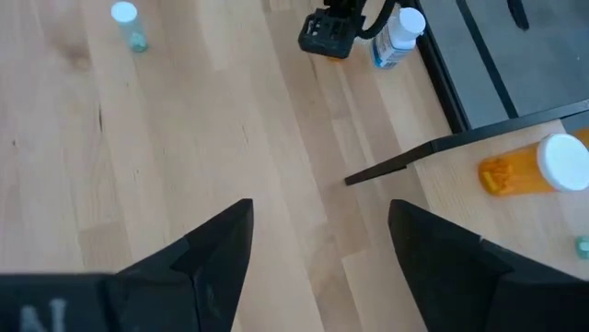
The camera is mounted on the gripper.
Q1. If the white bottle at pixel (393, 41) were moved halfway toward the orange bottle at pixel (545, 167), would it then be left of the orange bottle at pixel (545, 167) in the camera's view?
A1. Yes

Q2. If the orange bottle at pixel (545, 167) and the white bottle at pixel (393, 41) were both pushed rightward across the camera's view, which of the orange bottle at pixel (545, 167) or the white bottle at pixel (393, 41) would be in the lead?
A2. The orange bottle

